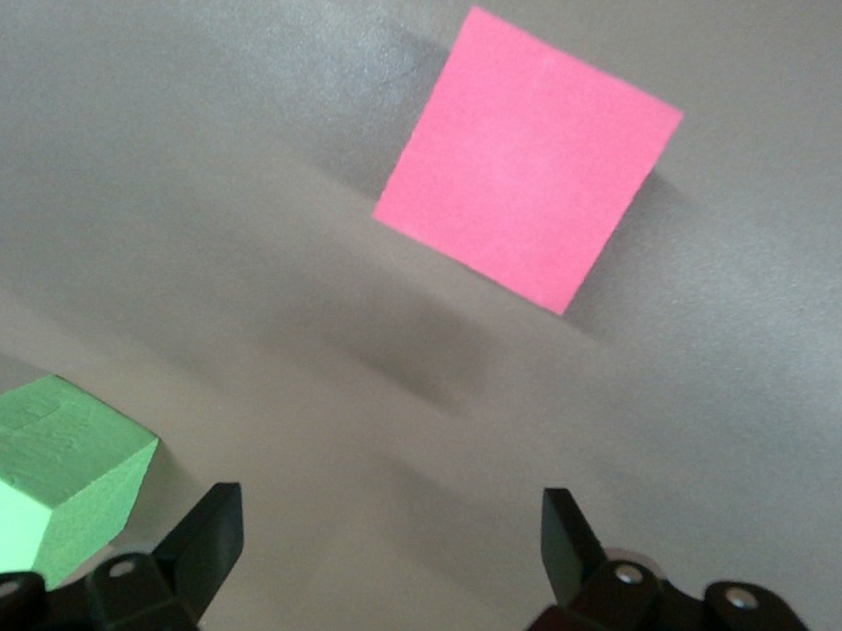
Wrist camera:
To lose sight of the green block at (74, 456) as quickly as possible by panning, which way should the camera go, right or left?
Answer: right
If the gripper was sweeping rightward in the camera view to line up with the green block at (74, 456) and stopped now, which describes its error, stopped short or overshot?
Answer: overshot
Moving the pink block at (533, 147) and the green block at (74, 456) only sideways so that one eclipses the other as seen from the camera, which does the eclipsing, the green block at (74, 456) or the pink block at (533, 147)?
Answer: the pink block
With a depth crop keeping only points farther than some threshold, which of the green block at (74, 456) or the pink block at (533, 147) could be kept while the other is removed?
Answer: the green block
